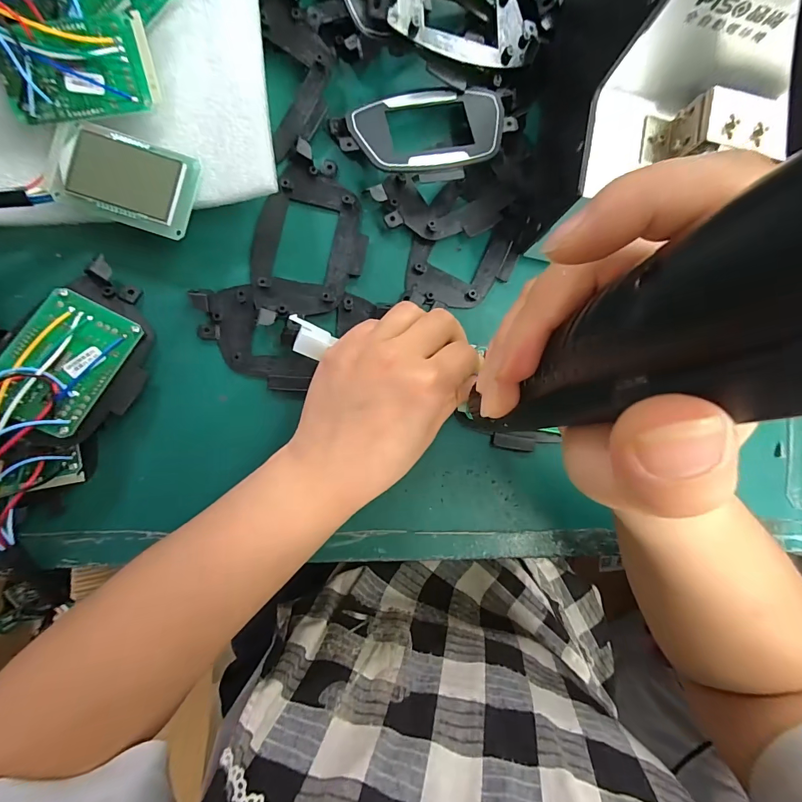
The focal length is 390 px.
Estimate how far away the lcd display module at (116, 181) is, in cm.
22.6
